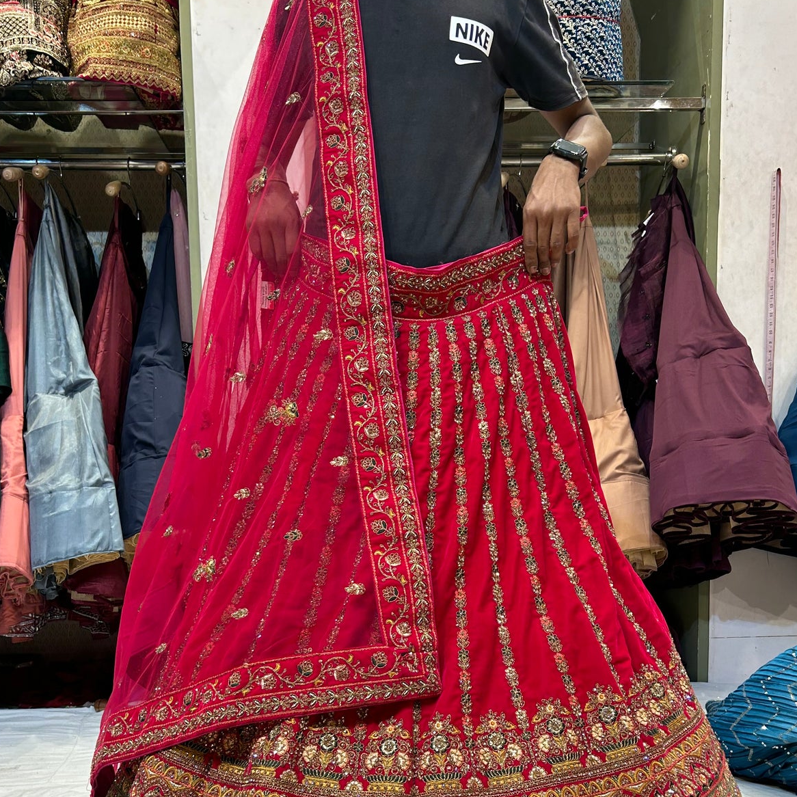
How far off is the pink garment near (11, 444) from whoever took this picture?
A. 1.5 m B. 0.4 m C. 2.9 m D. 0.8 m
C
Longest visible extent of the pink garment near (11, 444)?
A. 1.0 m B. 2.0 m
A
